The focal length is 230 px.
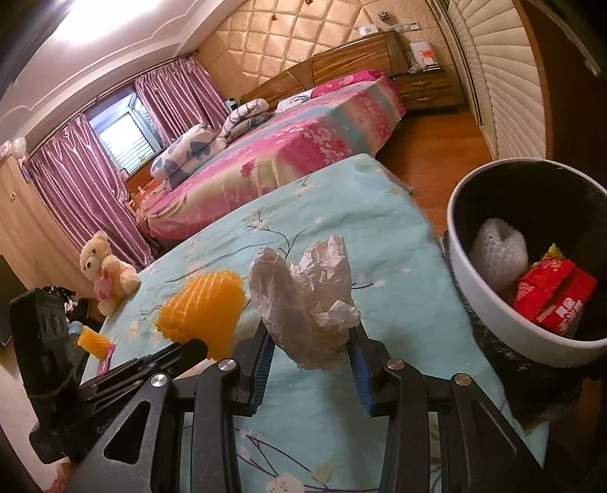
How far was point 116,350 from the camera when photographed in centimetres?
34.0

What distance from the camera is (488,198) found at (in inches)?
6.38

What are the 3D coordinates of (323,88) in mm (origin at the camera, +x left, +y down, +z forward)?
(-131, -1493, 1607)

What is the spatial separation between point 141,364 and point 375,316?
177 millimetres

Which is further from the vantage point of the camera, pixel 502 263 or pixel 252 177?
pixel 252 177

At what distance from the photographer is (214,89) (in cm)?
234.3

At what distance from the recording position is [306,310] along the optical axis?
4.00 inches

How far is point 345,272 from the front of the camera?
11.0 centimetres

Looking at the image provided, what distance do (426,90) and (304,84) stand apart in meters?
1.239

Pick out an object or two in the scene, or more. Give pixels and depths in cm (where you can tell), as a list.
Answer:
- white foam net (499, 256)
- crumpled white paper (307, 292): 10.6 cm
- red packet (556, 300)
- teddy bear (104, 271): 45.4 cm
- trash bin (461, 243)

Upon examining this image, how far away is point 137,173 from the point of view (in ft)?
6.456

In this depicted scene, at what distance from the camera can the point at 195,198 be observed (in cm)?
97.8

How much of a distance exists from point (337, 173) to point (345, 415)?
31.4cm

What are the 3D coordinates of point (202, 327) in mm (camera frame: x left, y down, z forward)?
(80, 49, 163)

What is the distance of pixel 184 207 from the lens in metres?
1.067

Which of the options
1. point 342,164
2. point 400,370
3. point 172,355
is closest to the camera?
point 400,370

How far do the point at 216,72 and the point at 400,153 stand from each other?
2.734 meters

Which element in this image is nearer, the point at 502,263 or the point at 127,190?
the point at 502,263
